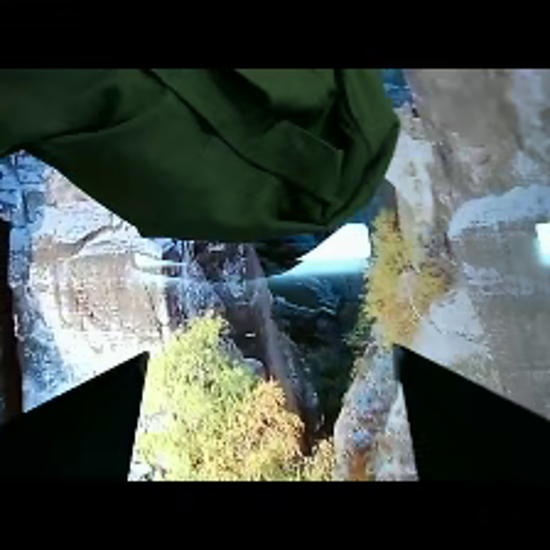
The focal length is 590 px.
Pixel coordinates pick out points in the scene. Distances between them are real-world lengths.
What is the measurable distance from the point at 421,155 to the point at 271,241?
0.181 m

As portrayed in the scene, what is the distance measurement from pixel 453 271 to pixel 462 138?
0.141m

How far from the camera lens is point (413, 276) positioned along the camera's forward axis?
1.711 feet

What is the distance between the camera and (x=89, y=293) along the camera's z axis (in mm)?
444

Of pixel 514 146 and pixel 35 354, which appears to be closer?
pixel 35 354

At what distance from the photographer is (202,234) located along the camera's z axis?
0.473 meters

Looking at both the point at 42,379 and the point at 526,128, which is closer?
the point at 42,379

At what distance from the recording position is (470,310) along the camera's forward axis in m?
0.526

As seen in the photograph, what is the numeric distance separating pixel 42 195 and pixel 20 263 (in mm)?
58

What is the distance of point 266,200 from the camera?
48.2 cm

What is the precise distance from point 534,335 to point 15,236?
0.450m

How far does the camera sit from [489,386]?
511mm

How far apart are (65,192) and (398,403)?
31.7cm

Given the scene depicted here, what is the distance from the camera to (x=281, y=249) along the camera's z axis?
19.51 inches

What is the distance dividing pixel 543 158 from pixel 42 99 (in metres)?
0.478

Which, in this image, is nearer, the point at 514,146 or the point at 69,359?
the point at 69,359

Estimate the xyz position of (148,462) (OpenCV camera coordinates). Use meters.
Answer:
(-0.077, 0.128, 0.423)

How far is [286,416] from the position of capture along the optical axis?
458 millimetres

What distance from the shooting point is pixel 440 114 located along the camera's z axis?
0.581 m

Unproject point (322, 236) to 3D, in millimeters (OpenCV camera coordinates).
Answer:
(57, -41, 509)

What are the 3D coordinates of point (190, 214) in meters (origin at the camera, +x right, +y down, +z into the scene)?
(-0.051, -0.054, 0.458)
